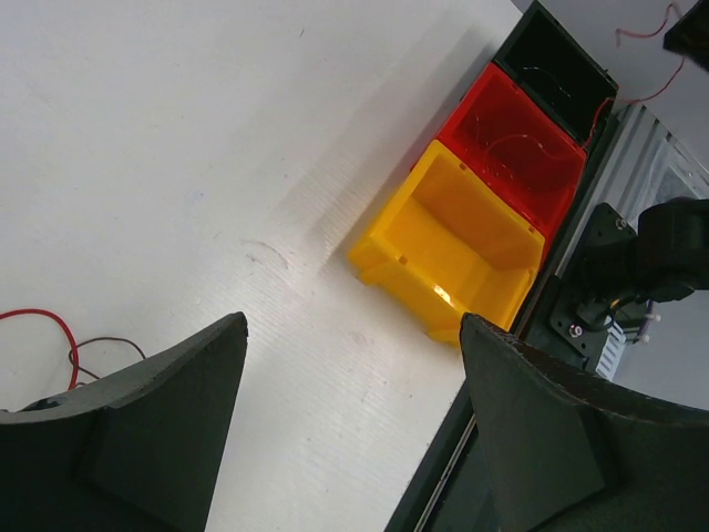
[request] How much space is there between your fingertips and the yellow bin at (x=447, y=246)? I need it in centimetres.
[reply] Distance is 31.8 centimetres.
